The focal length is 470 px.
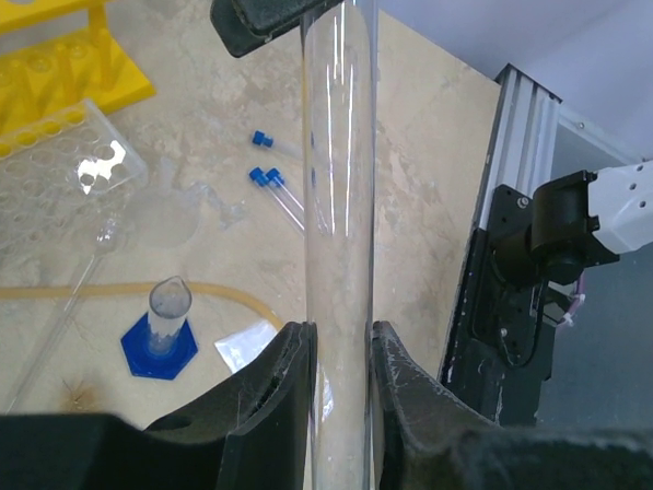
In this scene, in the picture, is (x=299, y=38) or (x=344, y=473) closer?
(x=344, y=473)

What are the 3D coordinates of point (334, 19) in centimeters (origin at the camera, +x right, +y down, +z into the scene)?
(0.2, -4.9, 10.3)

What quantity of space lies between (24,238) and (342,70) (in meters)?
0.363

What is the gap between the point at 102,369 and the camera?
0.369m

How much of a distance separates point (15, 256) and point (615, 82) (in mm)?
707

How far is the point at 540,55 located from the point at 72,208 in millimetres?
586

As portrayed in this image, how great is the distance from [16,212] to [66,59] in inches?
5.25

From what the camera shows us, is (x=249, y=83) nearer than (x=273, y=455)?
No

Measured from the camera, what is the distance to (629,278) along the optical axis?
59.3 cm

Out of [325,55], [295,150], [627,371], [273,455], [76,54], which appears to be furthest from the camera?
[627,371]

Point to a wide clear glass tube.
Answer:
(339, 151)

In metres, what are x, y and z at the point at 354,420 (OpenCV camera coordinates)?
(0.008, 0.046, 0.121)

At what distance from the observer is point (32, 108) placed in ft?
1.328

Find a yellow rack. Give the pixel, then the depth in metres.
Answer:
(6, 51), 0.414 metres

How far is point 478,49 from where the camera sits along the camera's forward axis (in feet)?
2.087

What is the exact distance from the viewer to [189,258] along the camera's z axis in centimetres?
41.9

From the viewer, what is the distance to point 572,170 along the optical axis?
62.2cm

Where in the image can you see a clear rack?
(15,177)

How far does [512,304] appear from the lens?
1.643 feet

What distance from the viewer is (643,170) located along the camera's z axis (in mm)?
352
